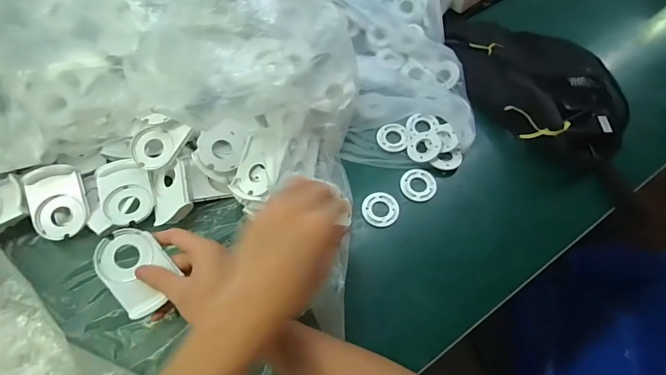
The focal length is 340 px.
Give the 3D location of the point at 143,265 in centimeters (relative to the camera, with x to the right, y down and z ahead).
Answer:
(-18.3, 7.6, 33.7)

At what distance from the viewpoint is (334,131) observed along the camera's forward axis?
43.5 cm

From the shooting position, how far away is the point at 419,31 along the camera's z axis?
0.51 meters

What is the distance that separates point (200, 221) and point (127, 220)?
0.08m

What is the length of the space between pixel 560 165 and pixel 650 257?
0.91 metres

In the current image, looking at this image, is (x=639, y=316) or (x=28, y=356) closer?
(x=28, y=356)

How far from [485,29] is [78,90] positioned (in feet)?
1.88

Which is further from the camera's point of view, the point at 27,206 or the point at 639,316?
the point at 639,316

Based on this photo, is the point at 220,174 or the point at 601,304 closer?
the point at 220,174

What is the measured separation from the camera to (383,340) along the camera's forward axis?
352mm

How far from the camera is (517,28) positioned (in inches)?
24.45

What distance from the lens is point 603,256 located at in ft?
3.66

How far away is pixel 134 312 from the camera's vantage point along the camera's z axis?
0.33 metres

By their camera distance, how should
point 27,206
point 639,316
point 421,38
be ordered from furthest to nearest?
point 639,316, point 421,38, point 27,206

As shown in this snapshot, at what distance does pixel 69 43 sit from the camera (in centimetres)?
44.5

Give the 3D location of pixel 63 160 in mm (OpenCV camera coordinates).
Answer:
(-344, -35, 445)

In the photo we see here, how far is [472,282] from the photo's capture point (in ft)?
1.27

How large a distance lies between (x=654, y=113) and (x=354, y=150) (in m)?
0.59

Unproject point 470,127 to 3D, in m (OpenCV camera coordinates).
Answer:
(0.179, -0.077, 0.438)

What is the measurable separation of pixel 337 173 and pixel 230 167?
0.13m

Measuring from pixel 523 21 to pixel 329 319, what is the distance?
0.63 meters

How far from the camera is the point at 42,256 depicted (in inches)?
15.91

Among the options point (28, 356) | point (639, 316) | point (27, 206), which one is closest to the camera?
point (28, 356)
